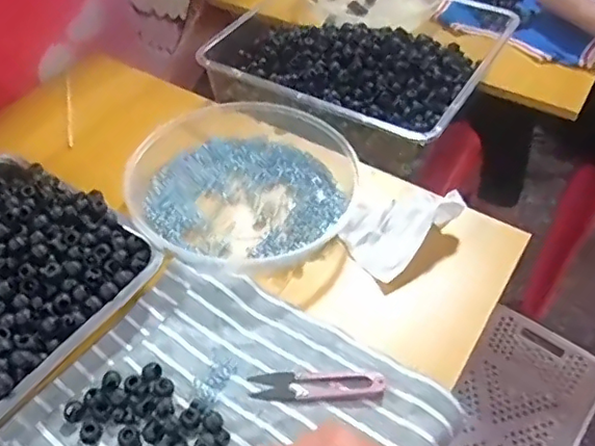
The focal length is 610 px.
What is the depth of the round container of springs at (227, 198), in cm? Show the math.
Endpoints: (123, 186), (357, 186)
True size ≈ 23.9 cm
Size in pixels = 357 − 123 = 234 px
Depth = focal length × true size ÷ size in pixels = 610 × 23.9 ÷ 234 = 62.3 cm
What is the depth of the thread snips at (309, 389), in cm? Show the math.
Endpoints: (248, 381), (385, 381)
True size ≈ 10.6 cm
Size in pixels = 385 − 248 = 137 px
Depth = focal length × true size ÷ size in pixels = 610 × 10.6 ÷ 137 = 47.2 cm
